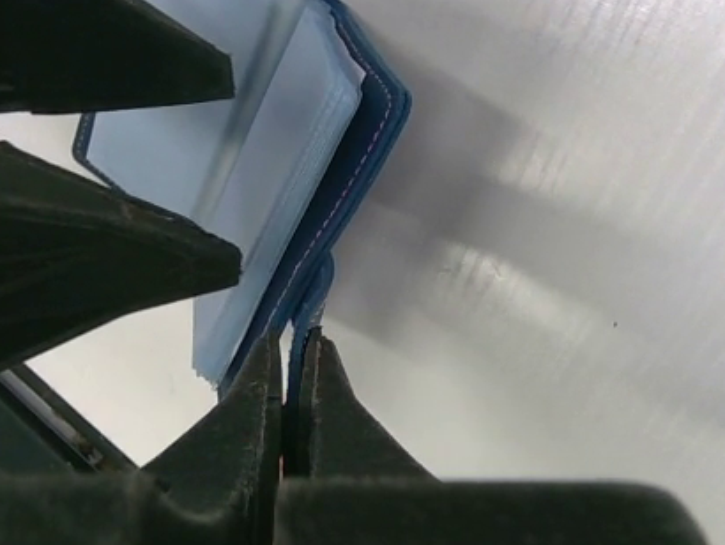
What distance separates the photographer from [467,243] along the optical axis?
0.661ft

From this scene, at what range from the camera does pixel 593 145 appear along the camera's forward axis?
0.587 feet

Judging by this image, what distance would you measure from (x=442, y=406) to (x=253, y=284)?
8.1 cm

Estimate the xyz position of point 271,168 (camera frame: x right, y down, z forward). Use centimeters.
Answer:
(-2.4, -2.8, 18.4)

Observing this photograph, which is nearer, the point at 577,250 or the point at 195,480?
the point at 195,480

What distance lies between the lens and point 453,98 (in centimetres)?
19.3

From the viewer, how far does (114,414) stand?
30.3 centimetres

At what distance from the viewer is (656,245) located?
0.582 feet

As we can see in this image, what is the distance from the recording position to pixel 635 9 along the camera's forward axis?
167 mm

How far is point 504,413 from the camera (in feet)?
0.687

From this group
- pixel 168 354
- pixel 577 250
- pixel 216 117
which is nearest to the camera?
pixel 577 250

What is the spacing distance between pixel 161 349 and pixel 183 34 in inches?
5.37

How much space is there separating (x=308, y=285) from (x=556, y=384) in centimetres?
8.0

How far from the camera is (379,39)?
0.655 feet

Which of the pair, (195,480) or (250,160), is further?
(250,160)

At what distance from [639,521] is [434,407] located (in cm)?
19.0

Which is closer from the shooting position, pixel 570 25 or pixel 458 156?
pixel 570 25

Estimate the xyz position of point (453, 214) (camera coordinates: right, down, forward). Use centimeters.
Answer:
(2.6, -1.7, 20.2)

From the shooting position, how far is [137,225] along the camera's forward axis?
5.44 inches

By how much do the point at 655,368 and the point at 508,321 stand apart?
40 mm

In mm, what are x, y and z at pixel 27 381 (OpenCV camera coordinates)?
(-165, 54, 334)

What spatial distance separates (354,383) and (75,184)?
5.07 inches

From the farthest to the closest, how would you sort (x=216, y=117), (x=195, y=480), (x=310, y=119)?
1. (x=216, y=117)
2. (x=310, y=119)
3. (x=195, y=480)
